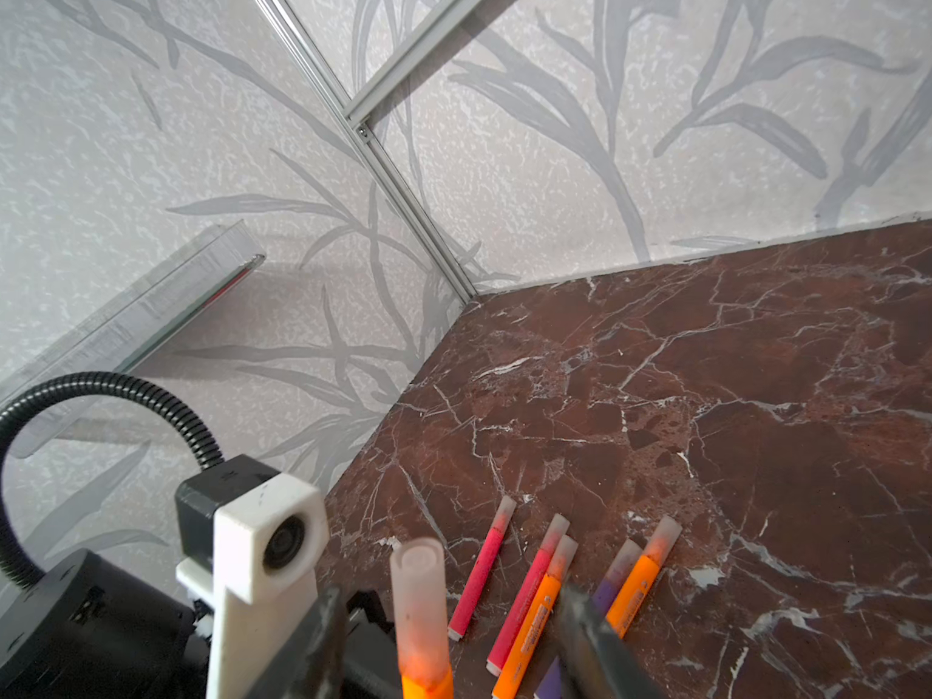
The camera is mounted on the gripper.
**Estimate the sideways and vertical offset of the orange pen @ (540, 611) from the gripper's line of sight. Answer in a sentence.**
The offset is 8.0 centimeters to the right and 23.0 centimeters down.

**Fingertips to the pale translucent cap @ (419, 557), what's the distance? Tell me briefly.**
Looks like 2.0 centimeters.

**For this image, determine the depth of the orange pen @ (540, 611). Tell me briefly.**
Around 33.5 centimeters.

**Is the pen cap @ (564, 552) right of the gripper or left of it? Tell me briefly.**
The pen cap @ (564, 552)? right.

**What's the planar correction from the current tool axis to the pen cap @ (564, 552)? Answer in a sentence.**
Aligning the claw with the pen cap @ (564, 552) in the gripper's own frame takes 10.7 centimeters to the right and 20.8 centimeters down.

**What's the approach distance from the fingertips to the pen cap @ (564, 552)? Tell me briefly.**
Roughly 18.8 centimeters.

